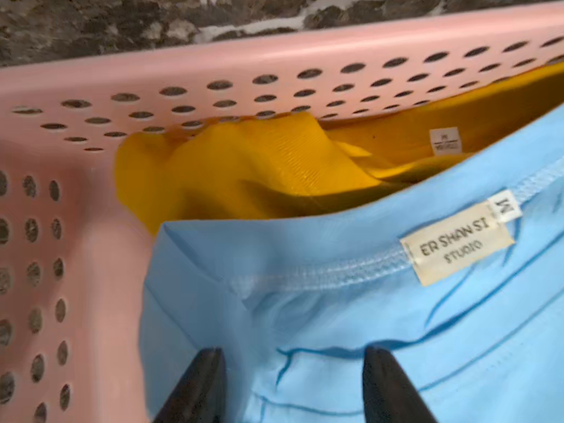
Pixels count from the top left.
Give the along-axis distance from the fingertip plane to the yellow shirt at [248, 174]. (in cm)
About 5.6cm.
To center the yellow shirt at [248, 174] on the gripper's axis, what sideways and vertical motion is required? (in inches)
0.7in to the left and 0.9in up.
